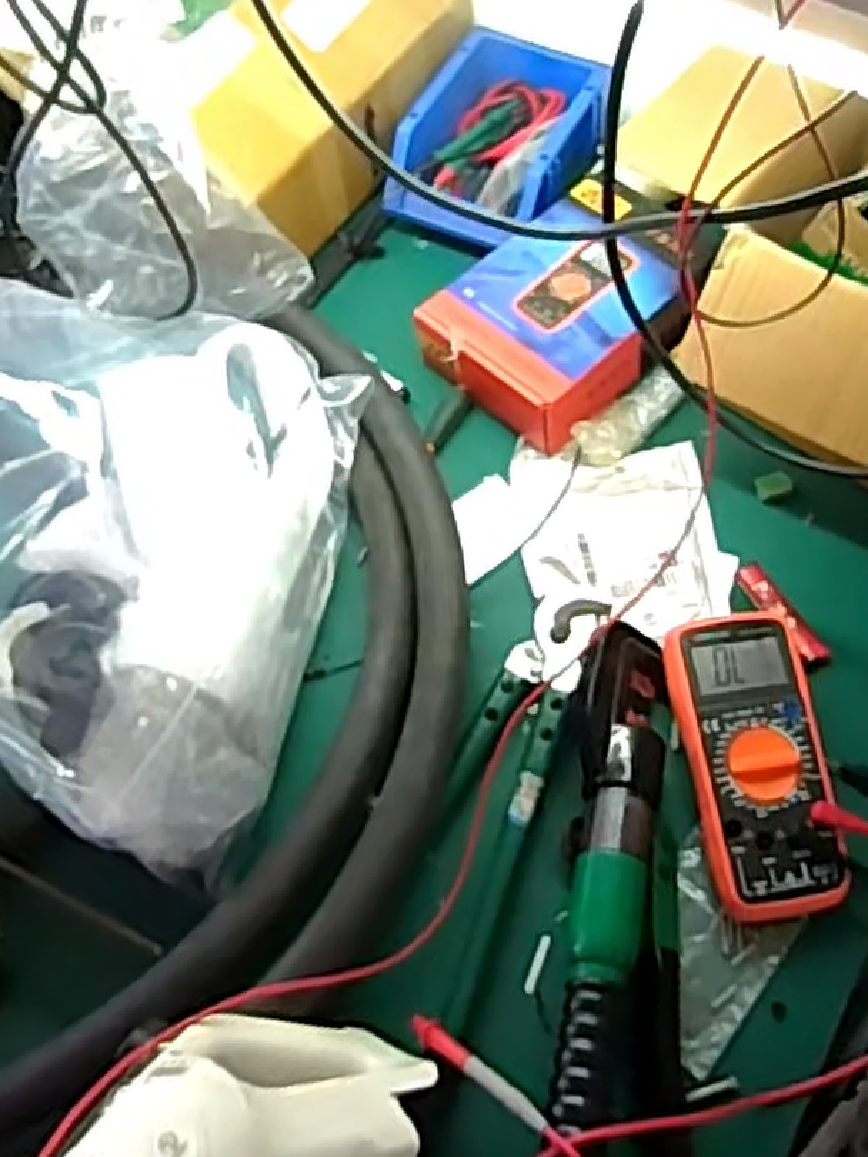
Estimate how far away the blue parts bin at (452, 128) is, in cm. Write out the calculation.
Endpoints: (528, 41), (463, 248)
Actual size ≈ 17.7 cm
Apparent size = sqrt((528 - 463)^2 + (248 - 41)^2) = 217 px
Focal length ≈ 1120 px
Depth = focal length * actual size / apparent size = 1120 * 17.7 / 217 = 91.4 cm
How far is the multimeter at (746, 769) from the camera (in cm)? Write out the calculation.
Endpoints: (720, 617), (789, 922)
Actual size ≈ 18.6 cm
Apparent size = sqrt((789 - 720)^2 + (922 - 617)^2) = 313 px
Depth = focal length * actual size / apparent size = 1120 * 18.6 / 313 = 66.6 cm
